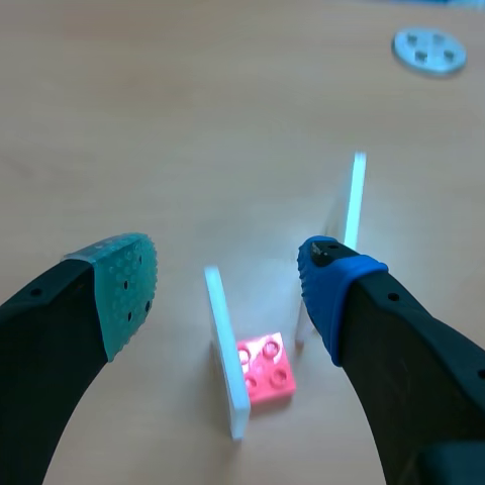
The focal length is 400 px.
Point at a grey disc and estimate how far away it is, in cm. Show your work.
Location: (429, 47)
Edge pixels: (393, 40), (466, 61)
Apparent span = √((466 − 393)² + (61 − 40)²) = 76 px
Physical span ≈ 8.3 cm
Depth = focal length × physical span / apparent span = 400 × 8.3 / 76 = 43.7 cm
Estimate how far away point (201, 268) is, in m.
0.269
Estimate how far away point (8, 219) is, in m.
0.274
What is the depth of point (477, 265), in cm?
29.3
